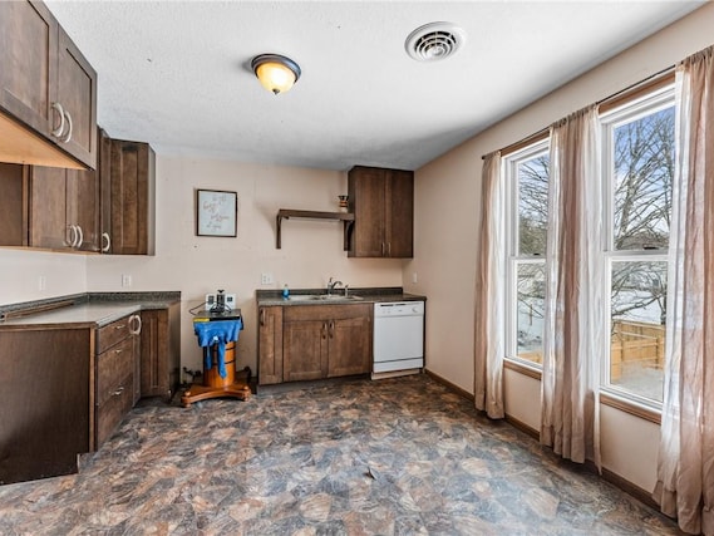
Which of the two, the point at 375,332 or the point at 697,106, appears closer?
the point at 697,106

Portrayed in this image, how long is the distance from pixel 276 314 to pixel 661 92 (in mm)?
3224

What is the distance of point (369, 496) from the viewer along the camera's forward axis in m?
1.88

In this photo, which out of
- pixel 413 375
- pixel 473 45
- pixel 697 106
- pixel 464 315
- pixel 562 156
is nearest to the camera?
pixel 697 106

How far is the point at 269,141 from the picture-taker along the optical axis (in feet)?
10.6

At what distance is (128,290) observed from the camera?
357cm

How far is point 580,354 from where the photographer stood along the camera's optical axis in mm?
2036

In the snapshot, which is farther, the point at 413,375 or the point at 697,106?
the point at 413,375

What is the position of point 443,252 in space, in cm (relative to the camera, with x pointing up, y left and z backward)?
(16, -91, -362)

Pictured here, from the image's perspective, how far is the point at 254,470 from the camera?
84.0 inches

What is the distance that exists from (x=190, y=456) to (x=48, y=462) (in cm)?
76

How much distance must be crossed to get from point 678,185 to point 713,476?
130cm

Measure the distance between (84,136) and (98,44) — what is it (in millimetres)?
524

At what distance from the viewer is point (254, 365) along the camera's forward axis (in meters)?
3.89

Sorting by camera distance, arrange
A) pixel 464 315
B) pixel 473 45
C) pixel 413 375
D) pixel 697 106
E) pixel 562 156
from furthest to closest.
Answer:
pixel 413 375 > pixel 464 315 > pixel 562 156 > pixel 473 45 > pixel 697 106

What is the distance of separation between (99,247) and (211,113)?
1.53 m

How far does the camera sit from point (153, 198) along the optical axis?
3.57 metres

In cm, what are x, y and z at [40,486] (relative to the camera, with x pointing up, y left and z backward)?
(-124, 179, -198)

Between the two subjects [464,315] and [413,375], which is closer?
[464,315]

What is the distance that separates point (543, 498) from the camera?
6.05 ft

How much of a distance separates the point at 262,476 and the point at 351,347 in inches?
69.0

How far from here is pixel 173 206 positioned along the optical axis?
370 cm

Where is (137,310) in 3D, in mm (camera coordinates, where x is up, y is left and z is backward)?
(-350, 1803, -2858)
